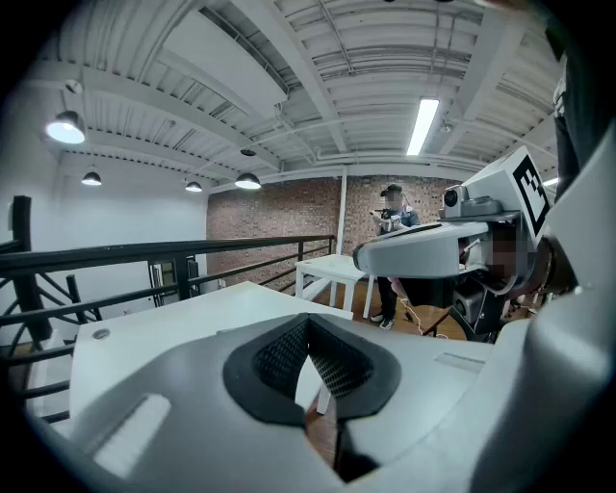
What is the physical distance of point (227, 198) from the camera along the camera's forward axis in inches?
191.65

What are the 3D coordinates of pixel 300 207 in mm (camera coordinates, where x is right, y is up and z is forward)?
(-188, 949, 3653)

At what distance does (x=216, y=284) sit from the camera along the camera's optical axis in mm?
5119

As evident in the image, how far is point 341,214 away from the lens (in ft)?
10.062

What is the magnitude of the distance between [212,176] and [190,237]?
2.500 metres

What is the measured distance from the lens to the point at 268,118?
202.7 cm

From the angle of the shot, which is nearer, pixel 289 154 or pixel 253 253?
pixel 289 154

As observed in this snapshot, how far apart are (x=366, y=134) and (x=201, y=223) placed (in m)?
6.153

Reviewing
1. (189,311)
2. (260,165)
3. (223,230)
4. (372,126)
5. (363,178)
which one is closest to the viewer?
(189,311)

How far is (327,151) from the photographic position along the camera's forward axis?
9.754 ft

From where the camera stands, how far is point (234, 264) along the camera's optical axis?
469.6 cm

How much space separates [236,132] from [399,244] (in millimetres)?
3455

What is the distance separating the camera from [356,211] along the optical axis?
121.59 inches

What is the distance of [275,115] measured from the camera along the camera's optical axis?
1.597 metres

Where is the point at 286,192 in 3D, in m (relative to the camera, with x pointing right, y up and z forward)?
(-0.595, 1.434, 3.824)

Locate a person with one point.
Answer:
(389,222)

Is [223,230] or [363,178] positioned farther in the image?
[223,230]

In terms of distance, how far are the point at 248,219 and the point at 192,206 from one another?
8.361 feet
